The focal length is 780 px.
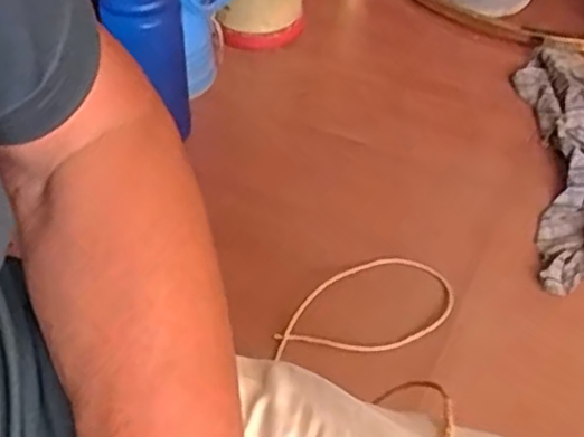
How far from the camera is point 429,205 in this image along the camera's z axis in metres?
1.107

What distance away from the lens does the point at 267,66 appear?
1.322 meters

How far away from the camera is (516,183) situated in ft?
3.675

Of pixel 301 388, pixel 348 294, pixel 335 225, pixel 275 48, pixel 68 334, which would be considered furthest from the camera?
pixel 275 48

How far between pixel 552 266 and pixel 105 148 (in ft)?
2.605

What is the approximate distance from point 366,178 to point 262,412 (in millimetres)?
801

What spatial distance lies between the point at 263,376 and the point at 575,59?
108.4 centimetres

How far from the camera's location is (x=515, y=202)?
1093 mm

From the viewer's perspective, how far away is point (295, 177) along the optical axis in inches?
47.31

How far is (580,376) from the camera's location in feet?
3.150

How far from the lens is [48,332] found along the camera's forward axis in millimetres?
331

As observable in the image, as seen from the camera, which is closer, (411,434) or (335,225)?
(411,434)

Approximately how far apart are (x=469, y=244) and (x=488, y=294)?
7.7cm

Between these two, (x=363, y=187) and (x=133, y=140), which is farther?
(x=363, y=187)

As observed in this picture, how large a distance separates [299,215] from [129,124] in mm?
798

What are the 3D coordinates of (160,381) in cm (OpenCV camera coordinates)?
(-5.1, 6.3, 29.9)

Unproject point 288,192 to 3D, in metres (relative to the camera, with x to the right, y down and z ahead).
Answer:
(-0.006, -0.038, 1.179)

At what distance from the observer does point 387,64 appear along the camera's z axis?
4.253ft

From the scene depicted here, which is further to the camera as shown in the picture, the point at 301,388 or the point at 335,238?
the point at 335,238

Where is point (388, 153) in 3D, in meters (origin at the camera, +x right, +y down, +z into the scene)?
(0.145, -0.096, 1.173)

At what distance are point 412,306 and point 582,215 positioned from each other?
11.29 inches

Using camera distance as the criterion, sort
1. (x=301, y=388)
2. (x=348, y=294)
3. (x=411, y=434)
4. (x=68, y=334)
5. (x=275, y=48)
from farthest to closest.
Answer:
(x=275, y=48) > (x=348, y=294) > (x=301, y=388) > (x=411, y=434) > (x=68, y=334)

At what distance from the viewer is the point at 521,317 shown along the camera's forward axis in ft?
3.290
